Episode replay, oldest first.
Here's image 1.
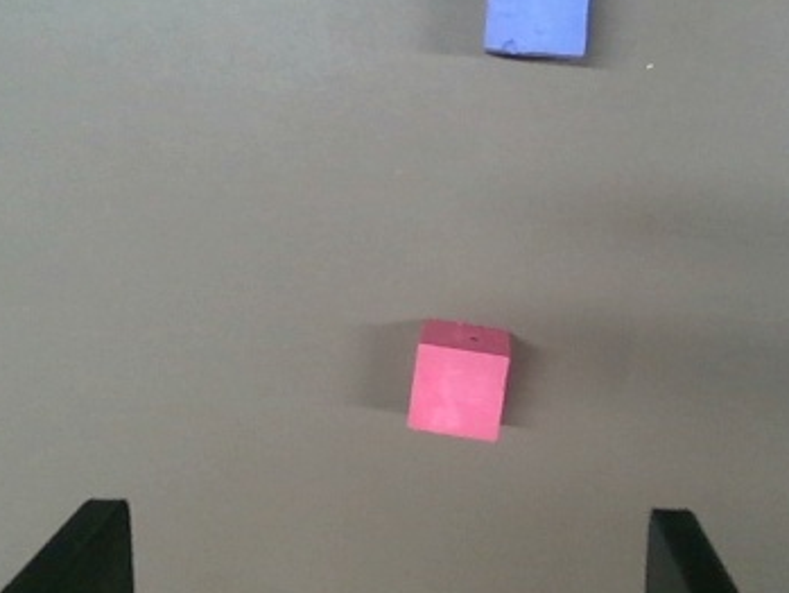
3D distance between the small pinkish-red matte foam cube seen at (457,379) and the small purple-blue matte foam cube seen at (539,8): 24.0 centimeters
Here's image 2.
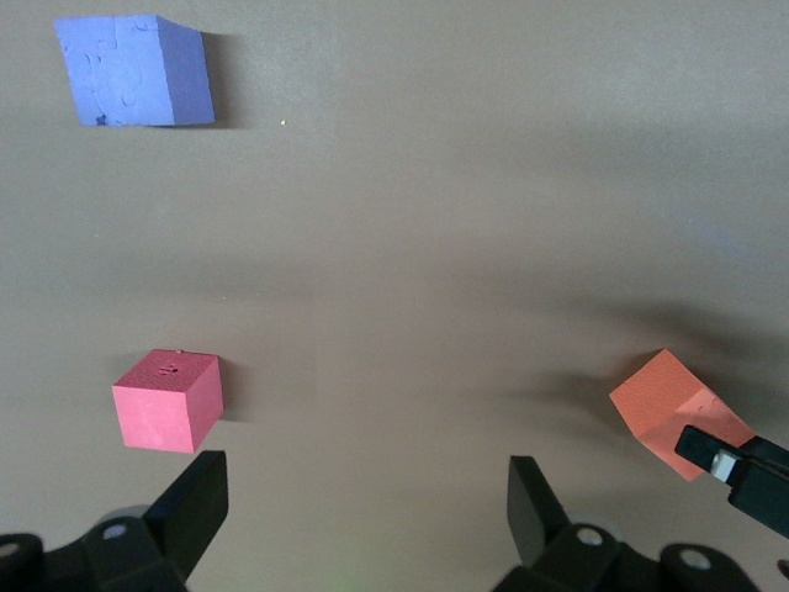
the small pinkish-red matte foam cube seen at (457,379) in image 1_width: 6.3 centimeters
